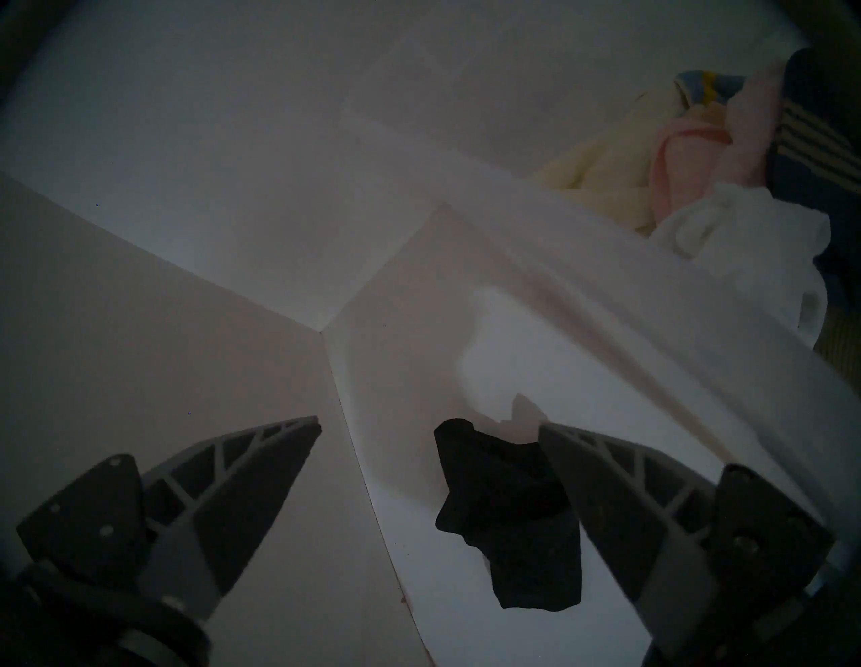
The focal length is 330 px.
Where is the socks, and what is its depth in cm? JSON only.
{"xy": [508, 513], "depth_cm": 23.2}
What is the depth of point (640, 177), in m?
0.216
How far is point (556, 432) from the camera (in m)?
0.096
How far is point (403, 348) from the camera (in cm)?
40.3
